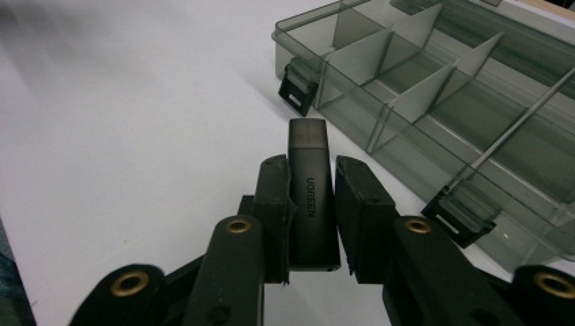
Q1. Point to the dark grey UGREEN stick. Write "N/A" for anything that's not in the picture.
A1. (309,190)

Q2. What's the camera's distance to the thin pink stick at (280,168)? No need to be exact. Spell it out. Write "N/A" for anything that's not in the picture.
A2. N/A

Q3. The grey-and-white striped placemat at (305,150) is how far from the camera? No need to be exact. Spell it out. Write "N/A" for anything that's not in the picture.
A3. N/A

